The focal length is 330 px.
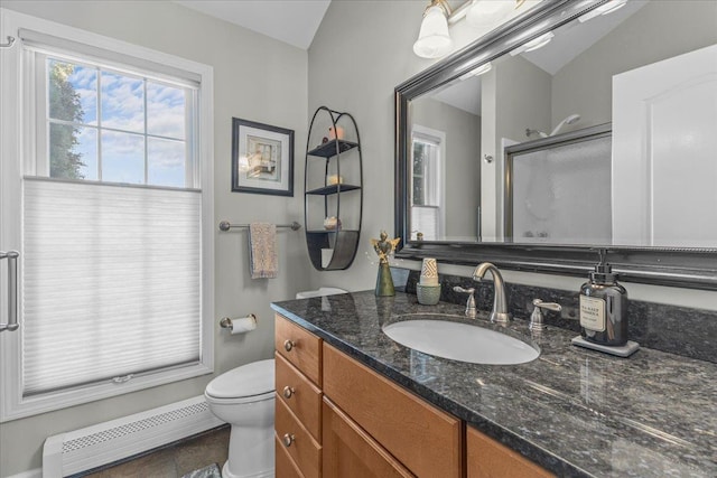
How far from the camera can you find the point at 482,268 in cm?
98

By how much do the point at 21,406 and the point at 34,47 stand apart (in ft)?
5.70

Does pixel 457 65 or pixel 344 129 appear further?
pixel 344 129

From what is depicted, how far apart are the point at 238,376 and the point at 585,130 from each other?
183cm

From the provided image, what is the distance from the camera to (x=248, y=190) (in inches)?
85.4

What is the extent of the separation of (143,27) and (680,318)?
8.57 ft

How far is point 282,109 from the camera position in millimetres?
2330

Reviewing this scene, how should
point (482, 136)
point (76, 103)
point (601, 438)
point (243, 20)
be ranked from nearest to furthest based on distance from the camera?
point (601, 438) < point (482, 136) < point (76, 103) < point (243, 20)

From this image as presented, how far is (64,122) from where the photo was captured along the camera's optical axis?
1.71 meters

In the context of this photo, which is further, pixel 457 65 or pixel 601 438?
pixel 457 65

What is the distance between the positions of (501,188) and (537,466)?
0.89m

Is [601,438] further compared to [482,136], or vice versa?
[482,136]

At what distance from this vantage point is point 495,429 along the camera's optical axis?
0.48 metres

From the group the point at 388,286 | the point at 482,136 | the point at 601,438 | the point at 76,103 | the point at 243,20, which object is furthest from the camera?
the point at 243,20

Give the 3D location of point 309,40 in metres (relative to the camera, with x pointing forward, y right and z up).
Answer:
(2.38, -0.35, 1.43)

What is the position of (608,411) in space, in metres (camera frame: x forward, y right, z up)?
(0.50, 0.38, -0.26)

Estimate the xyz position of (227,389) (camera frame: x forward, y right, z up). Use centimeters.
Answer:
(160, -63, -73)

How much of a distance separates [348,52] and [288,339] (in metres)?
1.67

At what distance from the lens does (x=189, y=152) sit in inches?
80.8

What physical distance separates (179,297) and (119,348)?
1.27ft

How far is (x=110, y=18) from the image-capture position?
176cm

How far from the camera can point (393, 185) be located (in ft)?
5.39

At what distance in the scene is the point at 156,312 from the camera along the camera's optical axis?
6.27ft
